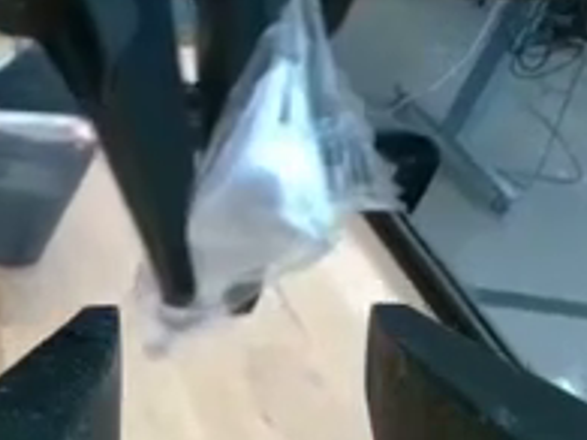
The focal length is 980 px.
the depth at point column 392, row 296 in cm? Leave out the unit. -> 65.2
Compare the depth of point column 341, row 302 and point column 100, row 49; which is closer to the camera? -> point column 100, row 49
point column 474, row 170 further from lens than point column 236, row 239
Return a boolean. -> true
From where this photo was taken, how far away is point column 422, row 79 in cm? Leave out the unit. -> 383.9
